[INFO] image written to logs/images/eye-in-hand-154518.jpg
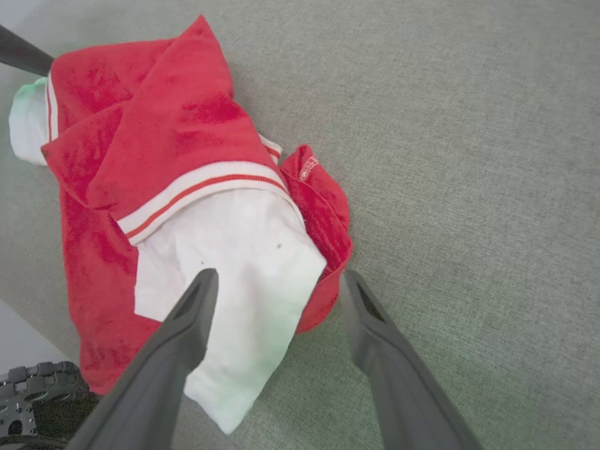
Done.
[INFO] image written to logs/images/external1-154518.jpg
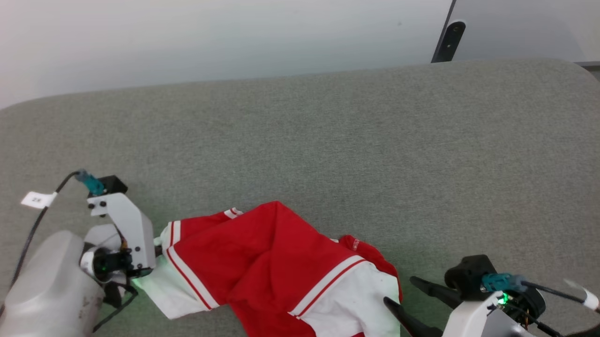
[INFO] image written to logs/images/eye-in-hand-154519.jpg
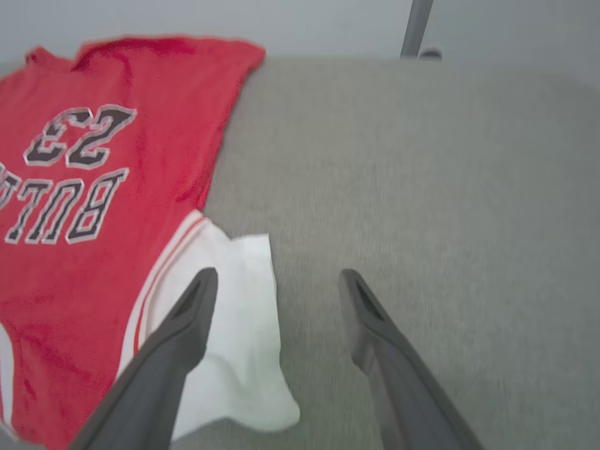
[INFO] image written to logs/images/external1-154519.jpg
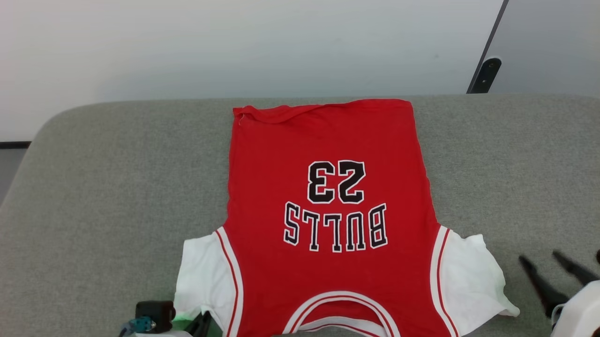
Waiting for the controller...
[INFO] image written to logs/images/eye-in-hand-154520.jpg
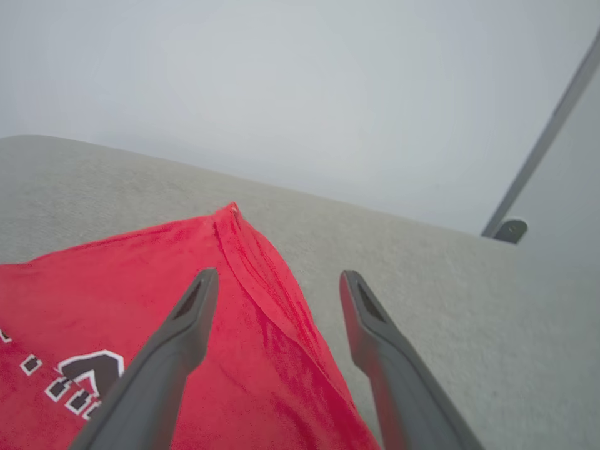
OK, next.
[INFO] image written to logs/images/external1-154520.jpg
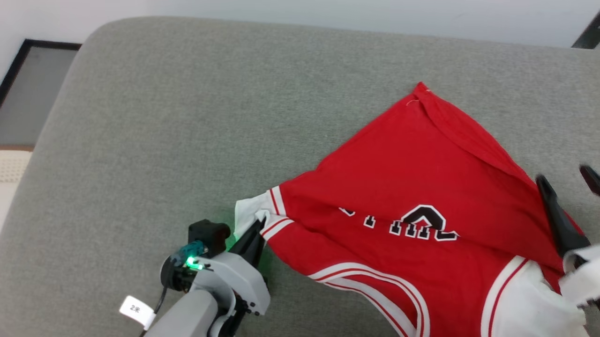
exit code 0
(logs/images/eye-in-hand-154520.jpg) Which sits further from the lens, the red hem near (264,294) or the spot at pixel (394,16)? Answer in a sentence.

Between the spot at pixel (394,16) and the red hem near (264,294), the more distant from the lens is the spot at pixel (394,16).

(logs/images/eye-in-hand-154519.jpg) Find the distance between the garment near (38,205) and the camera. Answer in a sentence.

From the lens, the garment near (38,205) is about 246 millimetres away.

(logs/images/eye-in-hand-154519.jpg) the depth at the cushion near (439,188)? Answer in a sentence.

Along the camera's viewing axis, the cushion near (439,188) is 254 millimetres out.

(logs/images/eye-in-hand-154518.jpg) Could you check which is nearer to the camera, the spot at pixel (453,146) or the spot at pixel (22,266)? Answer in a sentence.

The nearer to the camera, of the spot at pixel (453,146) and the spot at pixel (22,266), is the spot at pixel (453,146).

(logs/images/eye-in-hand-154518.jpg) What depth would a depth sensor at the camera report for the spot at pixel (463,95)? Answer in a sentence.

Relative to the camera, the spot at pixel (463,95) sits at a depth of 208 millimetres.

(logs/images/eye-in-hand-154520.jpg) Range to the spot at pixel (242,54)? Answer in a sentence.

Measured from the camera, the spot at pixel (242,54) is 497 millimetres away.

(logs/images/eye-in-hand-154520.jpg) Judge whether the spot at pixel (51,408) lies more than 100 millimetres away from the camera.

Yes

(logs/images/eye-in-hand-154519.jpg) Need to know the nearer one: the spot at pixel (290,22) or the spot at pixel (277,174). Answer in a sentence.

The nearer to the camera, of the spot at pixel (290,22) and the spot at pixel (277,174), is the spot at pixel (277,174).

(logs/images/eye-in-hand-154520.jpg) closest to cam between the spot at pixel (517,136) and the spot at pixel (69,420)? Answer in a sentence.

Measured from the camera, the closer of the spot at pixel (517,136) and the spot at pixel (69,420) is the spot at pixel (69,420).

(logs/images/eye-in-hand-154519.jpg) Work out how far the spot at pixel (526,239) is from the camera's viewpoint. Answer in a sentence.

The distance from the camera to the spot at pixel (526,239) is 230 millimetres.

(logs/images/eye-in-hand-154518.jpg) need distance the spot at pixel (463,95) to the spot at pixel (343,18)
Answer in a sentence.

The Euclidean distance from the spot at pixel (463,95) to the spot at pixel (343,18) measures 123 millimetres.

